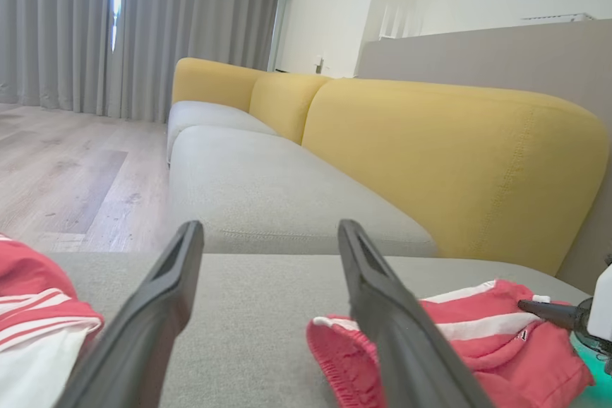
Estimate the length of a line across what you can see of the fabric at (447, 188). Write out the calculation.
Actual span ~ 40.1 cm
Endpoints: (438, 246), (465, 87)
Span in pixels = sqrt((465 - 438)**2 + (246 - 87)**2) = 161 px
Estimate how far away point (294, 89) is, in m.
1.855
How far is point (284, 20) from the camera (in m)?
3.170
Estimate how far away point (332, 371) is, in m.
0.245
